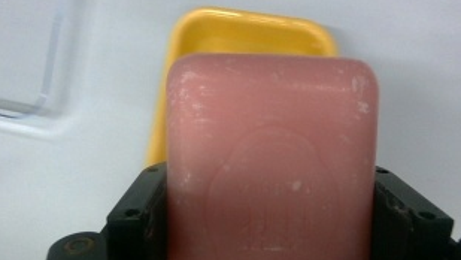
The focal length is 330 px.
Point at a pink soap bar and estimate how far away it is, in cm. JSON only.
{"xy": [272, 115], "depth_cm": 6.5}
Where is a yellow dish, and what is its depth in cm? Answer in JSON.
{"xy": [214, 29], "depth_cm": 18.5}
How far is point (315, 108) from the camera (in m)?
0.065
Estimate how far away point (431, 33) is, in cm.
19.4
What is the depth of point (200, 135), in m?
0.066
